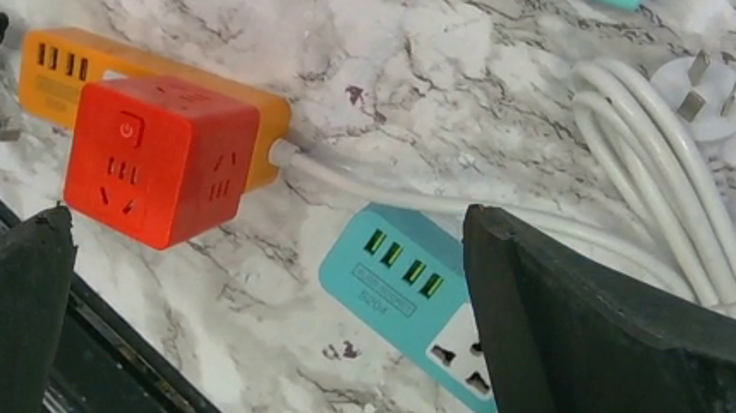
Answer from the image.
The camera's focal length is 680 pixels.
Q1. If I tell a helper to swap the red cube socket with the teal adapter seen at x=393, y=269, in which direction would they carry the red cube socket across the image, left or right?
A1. right

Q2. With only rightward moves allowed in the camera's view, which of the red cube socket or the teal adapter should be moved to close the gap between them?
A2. the red cube socket

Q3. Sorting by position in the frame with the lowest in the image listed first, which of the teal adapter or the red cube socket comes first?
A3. the teal adapter

